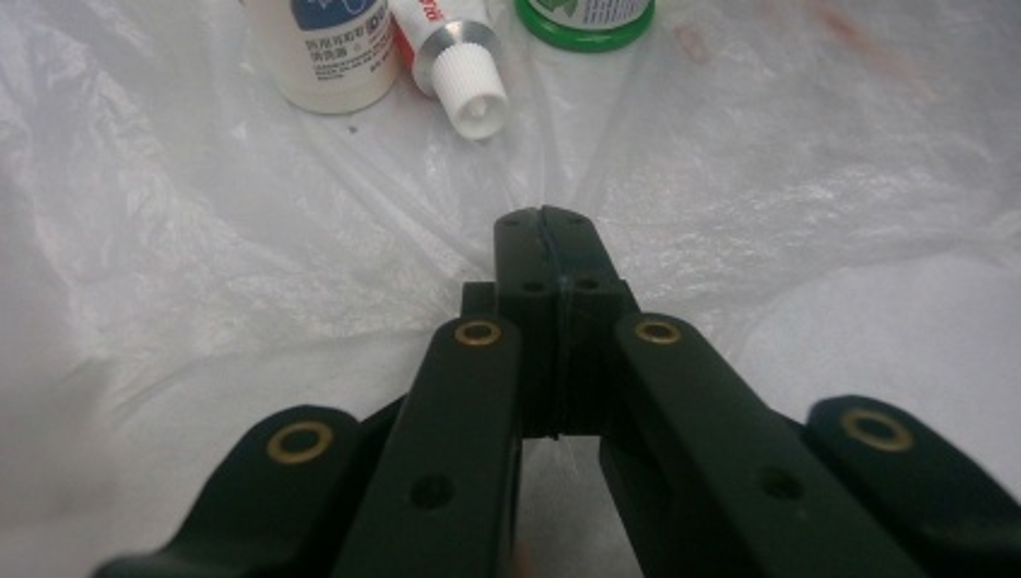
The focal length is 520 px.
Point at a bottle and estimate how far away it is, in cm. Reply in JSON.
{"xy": [323, 39], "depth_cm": 10.6}
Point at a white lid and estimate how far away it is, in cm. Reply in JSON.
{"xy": [465, 78], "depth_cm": 11.2}
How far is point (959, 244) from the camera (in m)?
0.12
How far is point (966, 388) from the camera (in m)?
0.10
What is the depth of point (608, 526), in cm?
8.9
